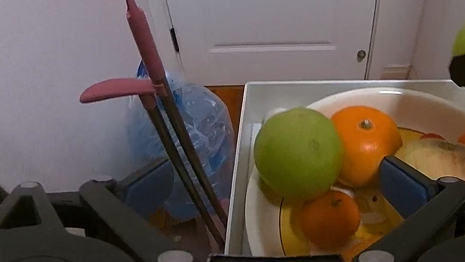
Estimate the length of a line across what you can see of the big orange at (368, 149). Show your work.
True size ≈ 5.2 cm
Endpoints: (363, 105), (372, 180)
Size in the image = √((372 - 363)² + (180 - 105)²) = 76 px
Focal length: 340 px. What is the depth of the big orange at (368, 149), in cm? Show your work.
Depth = focal length × true size / size in the image = 340 × 5.2 / 76 = 23.3 cm
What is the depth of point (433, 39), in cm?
112.9
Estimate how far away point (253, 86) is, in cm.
27.2
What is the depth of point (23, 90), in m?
0.532
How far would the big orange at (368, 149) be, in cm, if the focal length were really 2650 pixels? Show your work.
Depth = focal length × true size / size in the image = 2650 × 5.2 / 76 = 181.3 cm
